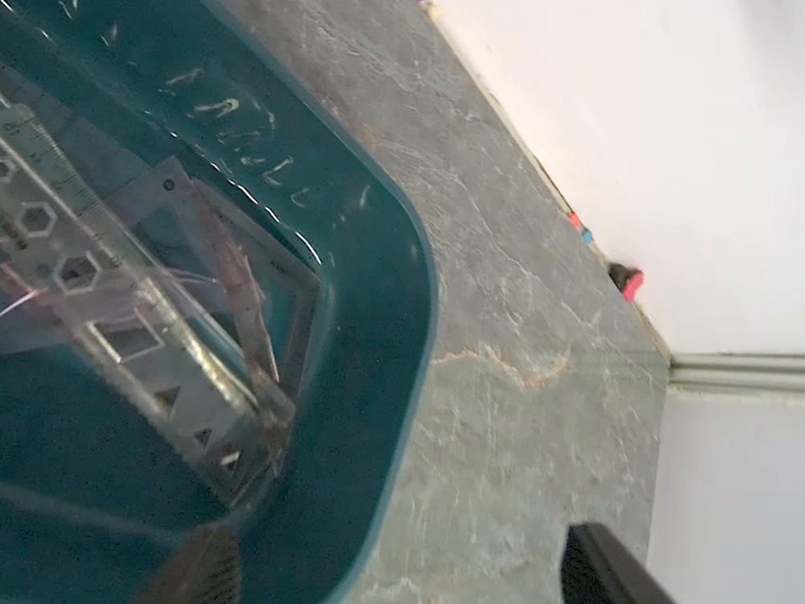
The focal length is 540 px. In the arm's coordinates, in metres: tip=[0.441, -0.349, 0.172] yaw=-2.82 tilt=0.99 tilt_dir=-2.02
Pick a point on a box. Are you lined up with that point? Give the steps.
Box: pixel (415, 292)
Spot straight below the gripper: (388, 552)
Offset right in the image ≈ 0.107 m
Offset up in the image ≈ 0.057 m
Image right, in the arm's axes = (cos(yaw), sin(yaw)) = (cos(-2.82), sin(-2.82)) = (-0.949, -0.316)
Image up, in the arm's axes = (-sin(yaw), cos(yaw)) = (0.316, -0.949)
Move = offset right × image right + offset up × image up = 0.107 × (-0.949, -0.316) + 0.057 × (0.316, -0.949) = (-0.084, -0.088) m
New position = tip + move = (0.441, -0.349) + (-0.084, -0.088) = (0.357, -0.437) m
Distance to move = √((-0.084)² + (-0.088)²) = 0.122 m
Lined up (within 0.02 m)? 0.122 ≥ 0.02, so no
